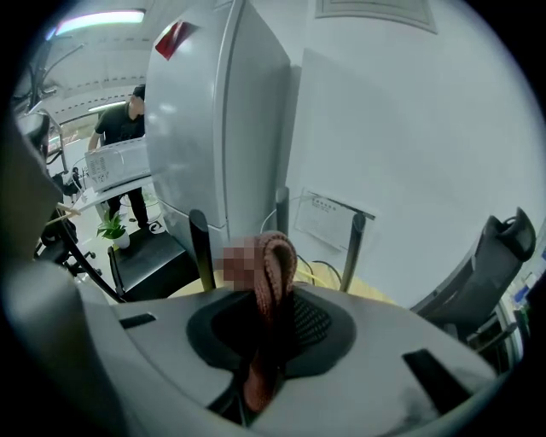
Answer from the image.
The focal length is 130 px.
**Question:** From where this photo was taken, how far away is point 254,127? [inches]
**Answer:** 17.2 in

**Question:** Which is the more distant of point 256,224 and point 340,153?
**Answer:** point 256,224

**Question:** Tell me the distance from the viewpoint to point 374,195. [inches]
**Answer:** 15.2 in

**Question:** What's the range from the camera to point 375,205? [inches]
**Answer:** 15.4 in

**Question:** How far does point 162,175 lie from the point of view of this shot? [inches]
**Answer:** 17.5 in

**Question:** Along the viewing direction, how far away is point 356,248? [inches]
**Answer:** 3.8 in

